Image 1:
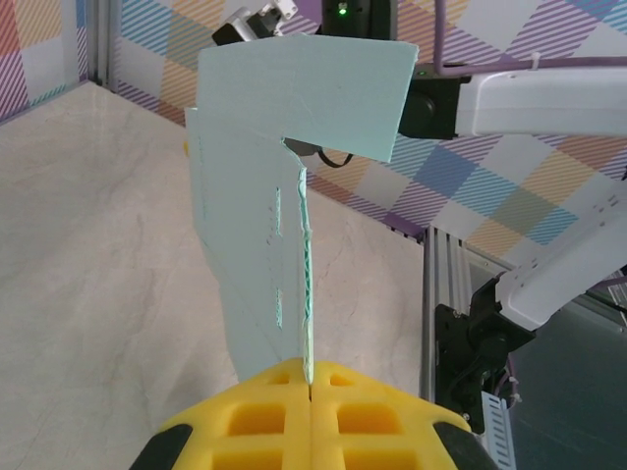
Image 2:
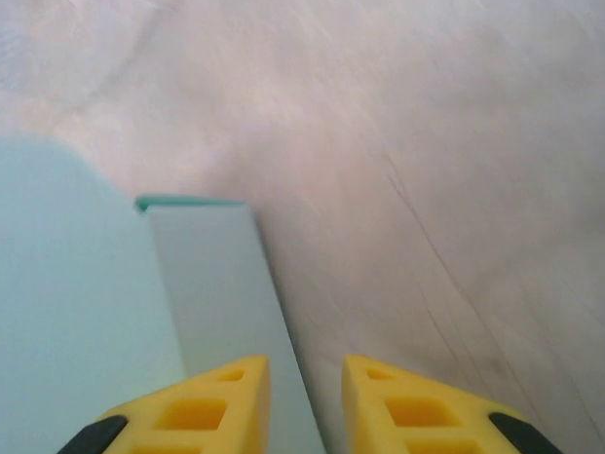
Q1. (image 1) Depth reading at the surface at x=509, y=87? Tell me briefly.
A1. Approximately 0.338 metres.

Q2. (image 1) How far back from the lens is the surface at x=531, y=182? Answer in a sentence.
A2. That's 0.716 metres.

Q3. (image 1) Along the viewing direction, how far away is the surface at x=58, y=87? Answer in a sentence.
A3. The depth is 0.671 metres.

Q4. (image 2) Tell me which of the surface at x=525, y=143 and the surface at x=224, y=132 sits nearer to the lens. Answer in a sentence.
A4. That would be the surface at x=525, y=143.

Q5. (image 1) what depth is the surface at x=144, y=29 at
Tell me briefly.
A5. Looks like 0.695 metres.

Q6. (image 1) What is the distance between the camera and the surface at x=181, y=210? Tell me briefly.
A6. Estimated at 0.582 metres.

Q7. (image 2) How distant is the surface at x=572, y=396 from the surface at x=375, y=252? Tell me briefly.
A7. Approximately 0.054 metres.

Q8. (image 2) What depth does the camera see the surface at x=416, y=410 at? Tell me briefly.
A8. Somewhere near 0.071 metres.

